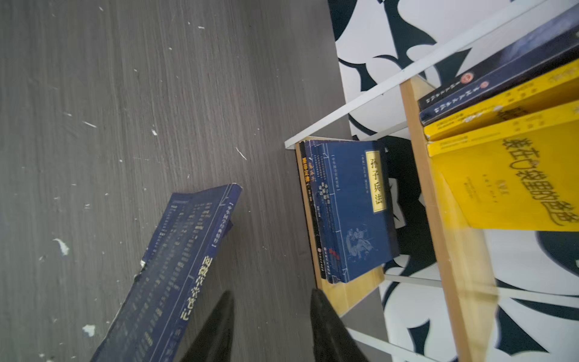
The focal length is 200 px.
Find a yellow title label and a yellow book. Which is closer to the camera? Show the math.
Yellow title label: at (372, 155), depth ≈ 32.9 cm
Yellow book: at (483, 116), depth ≈ 17.3 cm
Depths: 17.3 < 32.9
Closer to the camera: yellow book
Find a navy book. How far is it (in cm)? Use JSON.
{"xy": [153, 315], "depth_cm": 13.7}
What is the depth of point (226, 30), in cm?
33.7
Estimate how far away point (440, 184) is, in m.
0.215
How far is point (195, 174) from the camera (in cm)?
26.7
